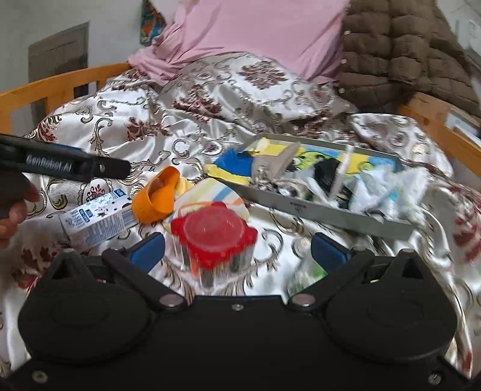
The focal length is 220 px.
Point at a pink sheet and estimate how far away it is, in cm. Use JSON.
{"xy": [298, 33], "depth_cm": 96.1}
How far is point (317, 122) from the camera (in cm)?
68.2
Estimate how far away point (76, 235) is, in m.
0.231
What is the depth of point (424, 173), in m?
0.278
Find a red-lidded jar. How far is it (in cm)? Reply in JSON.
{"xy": [218, 242], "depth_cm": 23.8}
